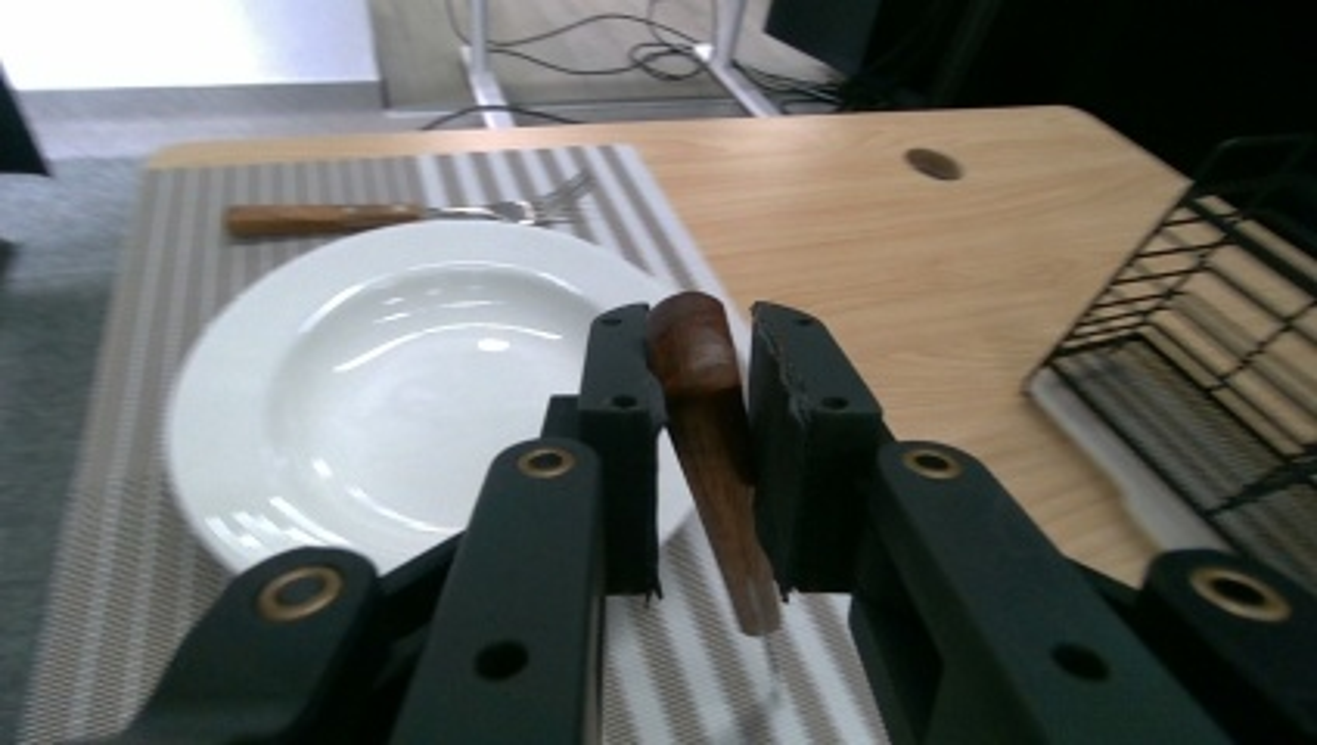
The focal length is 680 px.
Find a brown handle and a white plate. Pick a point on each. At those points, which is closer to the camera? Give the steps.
Brown handle: pixel (709, 411), depth ≈ 9.7 cm
White plate: pixel (380, 364), depth ≈ 30.6 cm
Depths: 9.7 < 30.6
Closer to the camera: brown handle
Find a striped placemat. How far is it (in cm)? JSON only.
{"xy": [700, 684], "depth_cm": 24.1}
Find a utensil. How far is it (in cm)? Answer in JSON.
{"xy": [253, 221], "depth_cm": 35.6}
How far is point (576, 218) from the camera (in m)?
0.422
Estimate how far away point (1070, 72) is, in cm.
147.7
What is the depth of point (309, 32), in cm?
153.7
